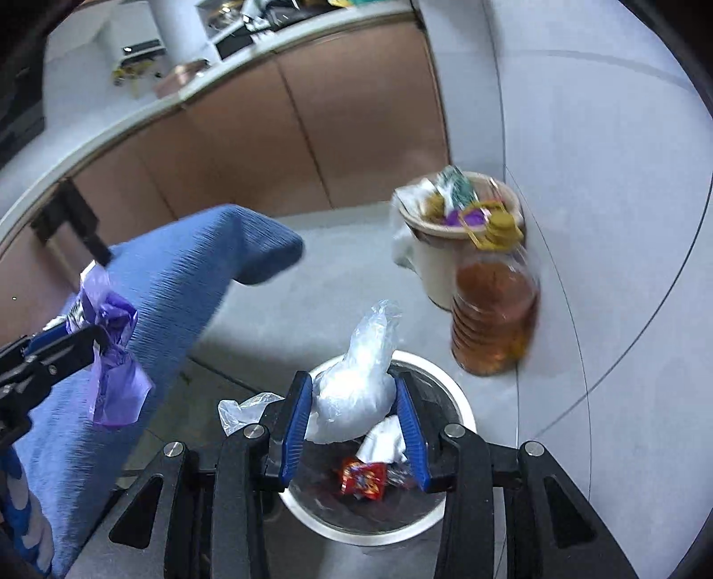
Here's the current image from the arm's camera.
- Give the pixel coordinates of a beige bin.
- (436, 263)
- Can you tell how far the amber oil bottle is from the camera? Use a full sentence.
- The range from the camera to the amber oil bottle is 0.416 meters.
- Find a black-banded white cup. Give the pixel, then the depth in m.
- No black-banded white cup in view, so I can't say.
- Give the pixel coordinates of the red wrapper.
- (363, 479)
